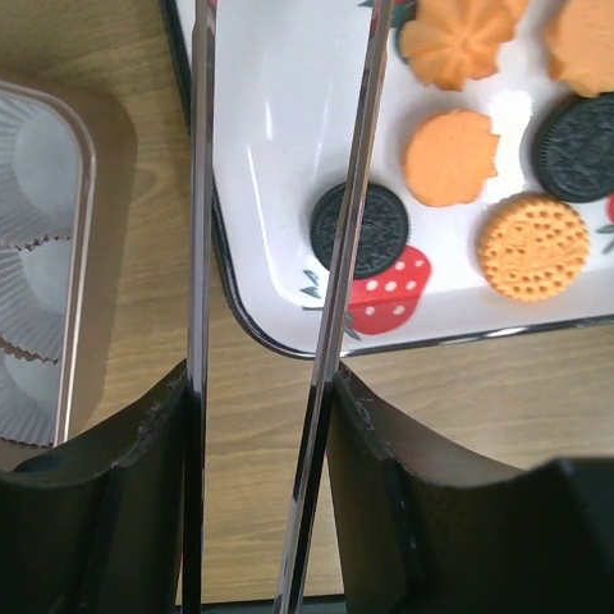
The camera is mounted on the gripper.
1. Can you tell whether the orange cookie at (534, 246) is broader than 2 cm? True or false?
true
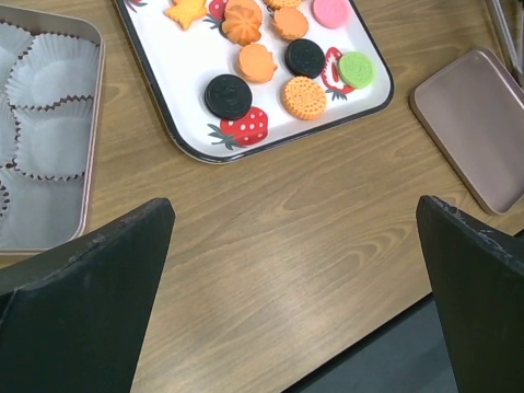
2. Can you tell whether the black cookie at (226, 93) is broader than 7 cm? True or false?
false
